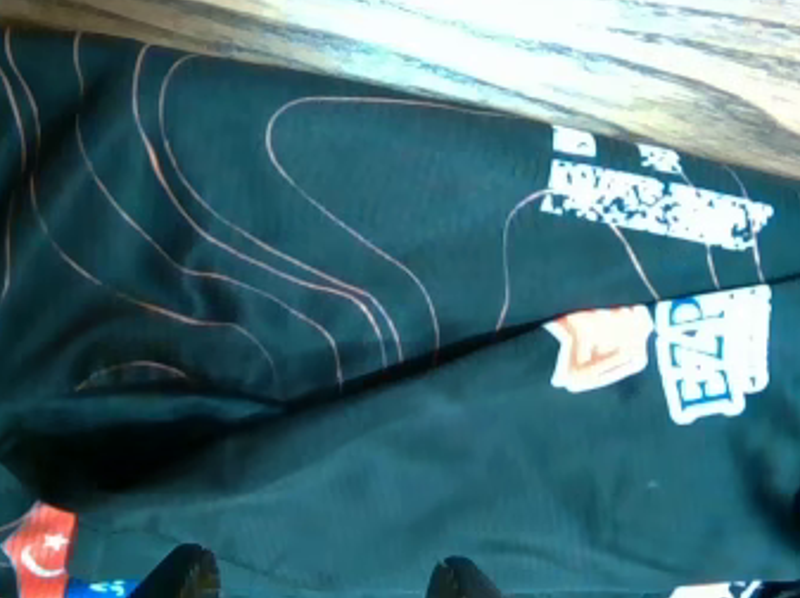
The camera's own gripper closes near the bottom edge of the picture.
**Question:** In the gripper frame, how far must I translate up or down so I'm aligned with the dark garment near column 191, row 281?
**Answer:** Up by 0.5 centimeters.

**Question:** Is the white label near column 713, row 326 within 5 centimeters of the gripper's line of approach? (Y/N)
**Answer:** N.

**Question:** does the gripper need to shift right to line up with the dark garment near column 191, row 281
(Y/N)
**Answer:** N.

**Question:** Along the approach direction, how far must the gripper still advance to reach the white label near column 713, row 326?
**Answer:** 9.0 centimeters.

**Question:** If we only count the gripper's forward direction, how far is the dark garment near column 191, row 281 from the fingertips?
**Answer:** 8.2 centimeters.

